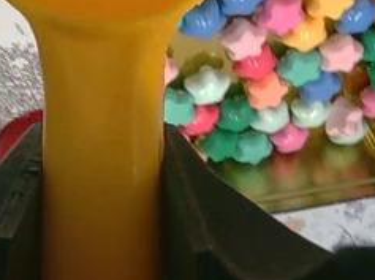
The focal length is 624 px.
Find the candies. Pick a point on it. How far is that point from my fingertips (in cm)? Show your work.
Where the fingertips would meet: pixel (105, 134), depth: about 14.9 cm
Candies: pixel (301, 63), depth: about 32.7 cm
Forward = object depth - fingertip depth = 32.7 - 14.9 = 17.8 cm
Right of the fingertips: about 10.1 cm
Down from the fingertips: about -1.4 cm
Distance = sqrt(forward^2 + right^2 + down^2) = sqrt(17.8^2 + 10.1^2 + (-1.4)^2) = 20.5 cm
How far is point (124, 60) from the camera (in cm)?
10.2
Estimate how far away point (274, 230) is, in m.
0.08
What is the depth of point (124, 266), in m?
0.11
